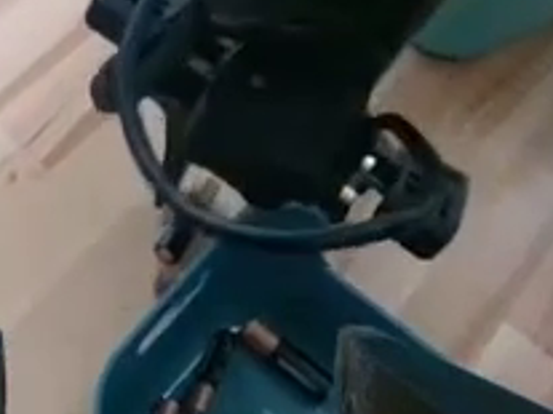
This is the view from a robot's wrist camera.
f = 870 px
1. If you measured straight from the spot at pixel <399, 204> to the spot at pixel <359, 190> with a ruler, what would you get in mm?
Around 16 mm, point to point.
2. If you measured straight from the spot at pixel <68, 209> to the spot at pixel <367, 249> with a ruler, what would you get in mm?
Around 159 mm, point to point.
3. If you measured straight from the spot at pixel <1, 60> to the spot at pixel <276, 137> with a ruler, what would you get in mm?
Around 218 mm, point to point.
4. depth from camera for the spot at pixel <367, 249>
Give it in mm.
I'd say 473 mm.
